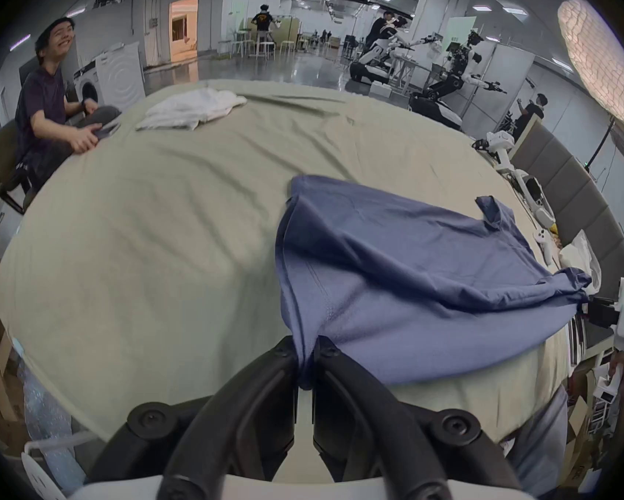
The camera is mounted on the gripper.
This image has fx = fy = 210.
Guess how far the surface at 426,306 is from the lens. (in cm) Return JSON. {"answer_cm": 22}
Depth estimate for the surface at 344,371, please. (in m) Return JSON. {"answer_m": 0.07}
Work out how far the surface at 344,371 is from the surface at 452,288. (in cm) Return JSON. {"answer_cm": 22}
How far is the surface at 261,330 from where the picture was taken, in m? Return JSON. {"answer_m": 0.19}
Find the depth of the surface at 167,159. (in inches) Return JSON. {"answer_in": 12}
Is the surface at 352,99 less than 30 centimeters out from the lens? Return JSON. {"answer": false}
